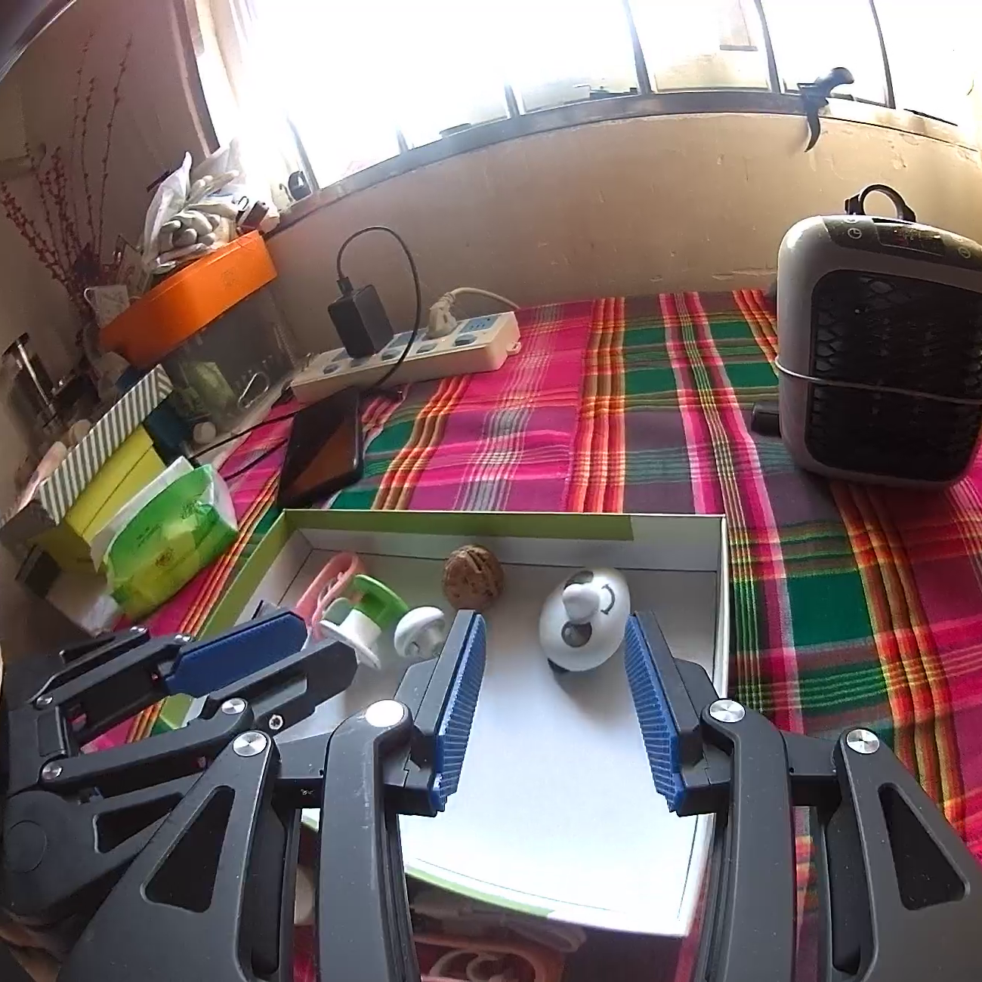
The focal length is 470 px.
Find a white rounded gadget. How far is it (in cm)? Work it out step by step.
Pixel: (581, 628)
Edge pixels: (584, 569), (584, 671)
Size in pixels = 671 − 569 = 102 px
Real size ≈ 4.0 cm
Depth = focal length × real size ÷ size in pixels = 470 × 4.0 ÷ 102 = 18.4 cm
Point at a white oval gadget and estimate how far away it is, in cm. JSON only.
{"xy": [421, 628], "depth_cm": 18.1}
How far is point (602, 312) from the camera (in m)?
0.43
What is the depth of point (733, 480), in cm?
23.3
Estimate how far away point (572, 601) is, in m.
0.17
